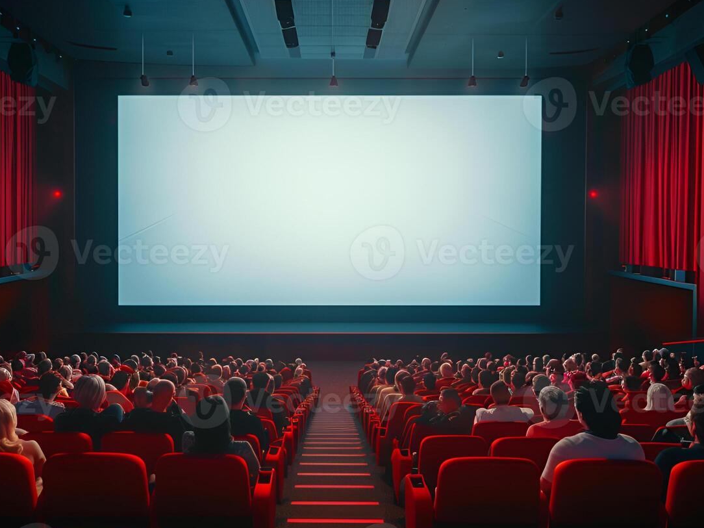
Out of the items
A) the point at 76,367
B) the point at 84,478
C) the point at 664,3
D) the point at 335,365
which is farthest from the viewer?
the point at 335,365

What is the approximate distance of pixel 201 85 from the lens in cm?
1506

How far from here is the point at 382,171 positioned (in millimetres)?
15207

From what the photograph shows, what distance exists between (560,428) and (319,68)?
1255 cm

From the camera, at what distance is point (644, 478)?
2.49 m

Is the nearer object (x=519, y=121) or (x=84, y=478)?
(x=84, y=478)

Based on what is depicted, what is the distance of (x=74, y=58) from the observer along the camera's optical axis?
14501mm

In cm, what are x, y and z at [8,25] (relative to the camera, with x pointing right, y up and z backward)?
(-566, 393, -1134)

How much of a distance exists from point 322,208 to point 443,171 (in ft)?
9.02

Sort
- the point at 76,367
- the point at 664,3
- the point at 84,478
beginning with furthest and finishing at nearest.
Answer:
the point at 664,3 > the point at 76,367 > the point at 84,478

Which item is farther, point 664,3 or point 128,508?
point 664,3

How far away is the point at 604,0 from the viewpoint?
1098 cm

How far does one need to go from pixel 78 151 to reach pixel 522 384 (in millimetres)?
11873

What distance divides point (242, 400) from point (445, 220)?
1132 cm

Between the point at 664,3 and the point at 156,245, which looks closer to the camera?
the point at 664,3

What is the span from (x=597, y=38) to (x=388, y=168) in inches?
189

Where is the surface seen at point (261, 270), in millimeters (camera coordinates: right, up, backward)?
(-1997, -145, -15254)

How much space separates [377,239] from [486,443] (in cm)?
1186

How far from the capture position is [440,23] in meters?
12.1

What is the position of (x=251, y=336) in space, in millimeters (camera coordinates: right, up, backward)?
(-1994, -1423, -13650)

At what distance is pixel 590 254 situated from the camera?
615 inches

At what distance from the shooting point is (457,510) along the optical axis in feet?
8.94

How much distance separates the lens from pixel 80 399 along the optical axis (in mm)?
3713
